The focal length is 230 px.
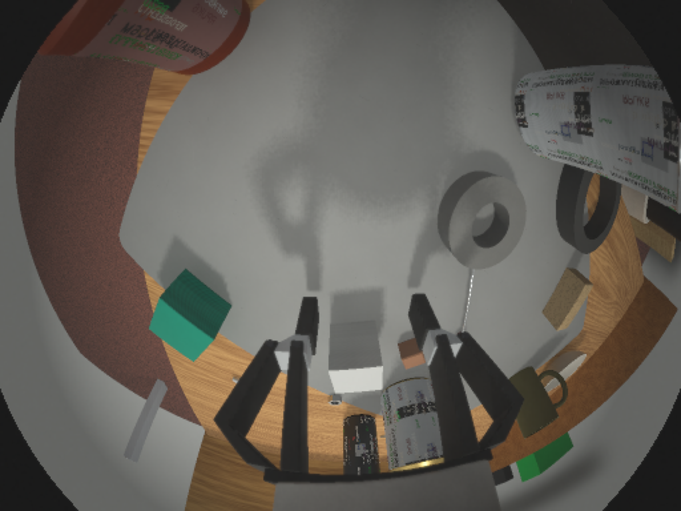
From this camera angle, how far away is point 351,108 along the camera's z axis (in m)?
0.110

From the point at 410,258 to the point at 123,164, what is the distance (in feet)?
4.877

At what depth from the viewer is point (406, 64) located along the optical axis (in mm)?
95

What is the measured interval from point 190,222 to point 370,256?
0.439 ft

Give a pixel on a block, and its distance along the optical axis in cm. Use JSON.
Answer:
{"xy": [355, 357], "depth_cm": 15.3}

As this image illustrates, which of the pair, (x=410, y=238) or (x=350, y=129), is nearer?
(x=350, y=129)

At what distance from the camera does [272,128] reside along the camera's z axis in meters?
0.114

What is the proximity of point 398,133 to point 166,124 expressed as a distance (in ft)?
0.506

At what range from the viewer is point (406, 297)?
17.4cm

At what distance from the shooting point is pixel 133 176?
0.815m

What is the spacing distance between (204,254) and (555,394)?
3.134 ft

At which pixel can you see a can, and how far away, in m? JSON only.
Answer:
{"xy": [411, 425], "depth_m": 0.181}

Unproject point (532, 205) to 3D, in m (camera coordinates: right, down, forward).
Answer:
(0.154, -0.040, 0.134)

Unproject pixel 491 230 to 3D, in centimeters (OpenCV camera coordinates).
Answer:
(11.1, -1.8, 14.1)

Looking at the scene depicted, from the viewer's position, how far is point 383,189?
5.24 inches

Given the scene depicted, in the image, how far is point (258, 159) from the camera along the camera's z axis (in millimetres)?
123

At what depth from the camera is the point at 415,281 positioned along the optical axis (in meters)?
0.166

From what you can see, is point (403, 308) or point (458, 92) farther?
point (403, 308)

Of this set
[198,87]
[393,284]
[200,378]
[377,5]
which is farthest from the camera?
[200,378]

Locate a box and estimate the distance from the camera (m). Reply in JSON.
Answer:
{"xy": [567, 298], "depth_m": 0.156}

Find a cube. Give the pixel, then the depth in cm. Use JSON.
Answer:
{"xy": [411, 353], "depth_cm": 18.4}
